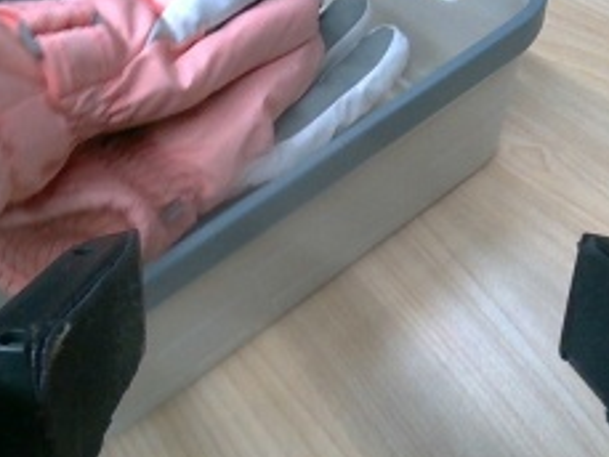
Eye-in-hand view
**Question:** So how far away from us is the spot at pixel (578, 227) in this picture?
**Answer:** Around 0.252 meters

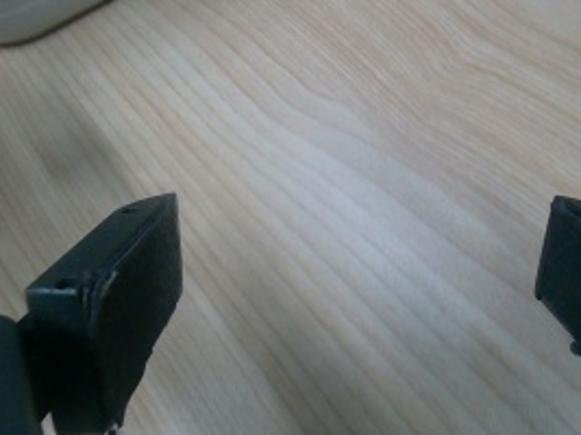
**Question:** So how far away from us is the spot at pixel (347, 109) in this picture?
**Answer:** Around 0.166 meters

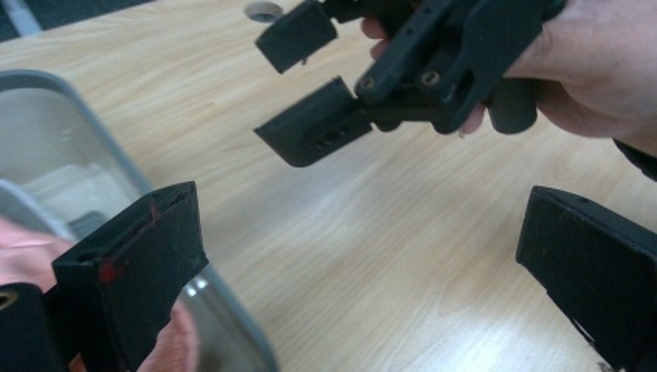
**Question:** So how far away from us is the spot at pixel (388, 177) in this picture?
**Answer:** Around 0.317 meters

